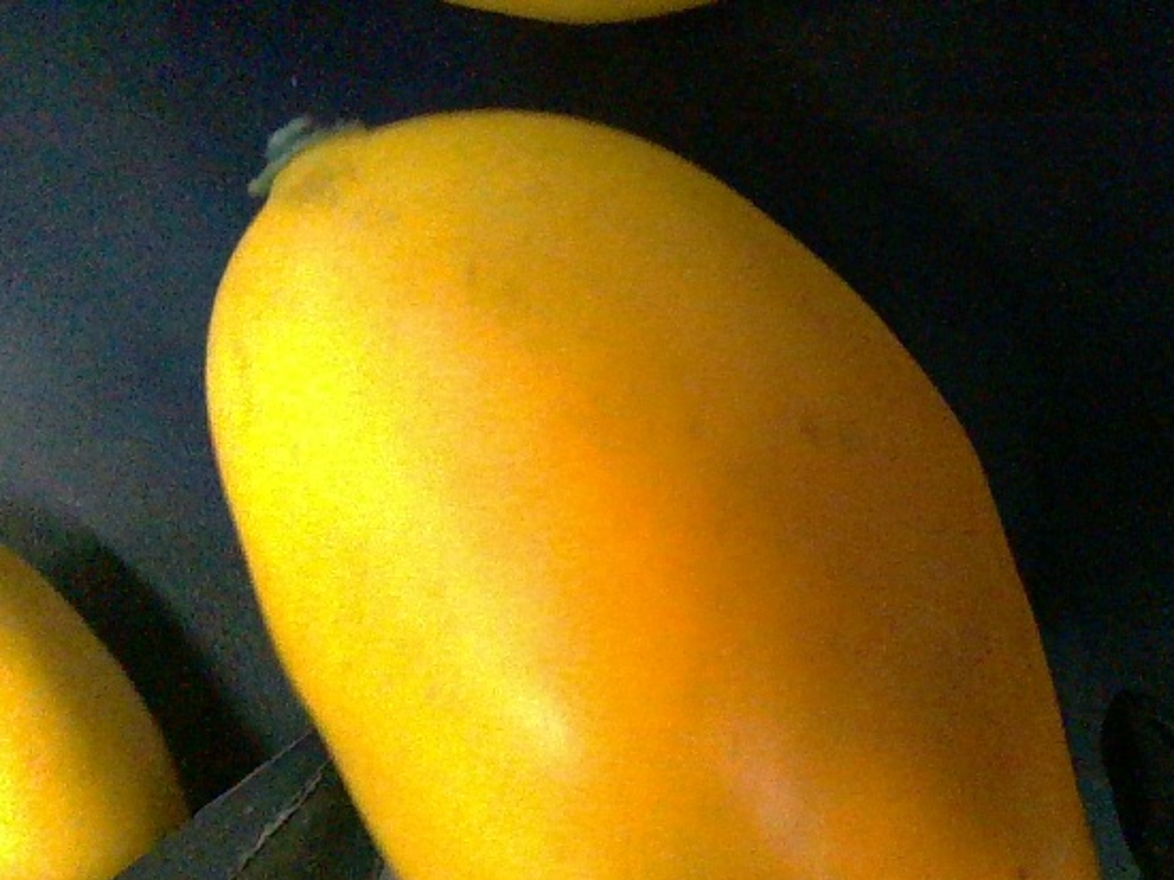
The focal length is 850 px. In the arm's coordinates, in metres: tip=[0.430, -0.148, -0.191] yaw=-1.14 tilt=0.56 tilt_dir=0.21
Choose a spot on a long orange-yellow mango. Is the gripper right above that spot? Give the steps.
Long orange-yellow mango: at (643, 596)
Spot straight below the gripper: (750, 713)
Offset right in the image ≈ -0.017 m
Offset up in the image ≈ 0.016 m
Image right, in the arm's axes = (cos(yaw), sin(yaw)) = (cos(-1.14), sin(-1.14)) = (0.418, -0.909)
Image up, in the arm's axes = (-sin(yaw), cos(yaw)) = (0.909, 0.418)
Move = offset right × image right + offset up × image up = -0.017 × (0.418, -0.909) + 0.016 × (0.909, 0.418) = (0.007, 0.022) m
Goal = tip + move = (0.430, -0.148) + (0.007, 0.022) = (0.437, -0.126) m
Distance to move = √(0.007² + 0.022²) = 0.023 m
Lined up (within 0.02 m)? 0.023 ≥ 0.02, so no
